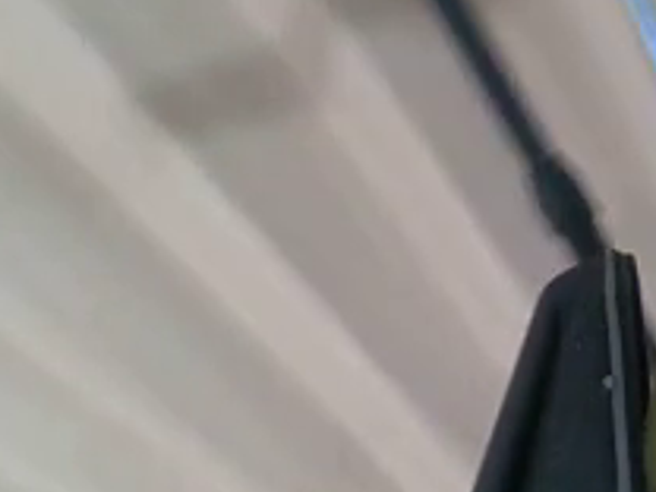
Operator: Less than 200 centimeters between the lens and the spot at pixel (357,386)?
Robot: yep
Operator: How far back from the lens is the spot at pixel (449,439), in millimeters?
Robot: Its depth is about 1159 millimeters.
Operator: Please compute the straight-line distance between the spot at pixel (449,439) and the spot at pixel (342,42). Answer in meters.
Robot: Just about 0.500 meters.
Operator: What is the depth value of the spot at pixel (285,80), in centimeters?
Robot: Maybe 90.7 centimeters.
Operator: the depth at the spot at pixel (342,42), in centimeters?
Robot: Roughly 85.9 centimeters.
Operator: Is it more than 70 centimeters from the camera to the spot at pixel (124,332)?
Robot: yep
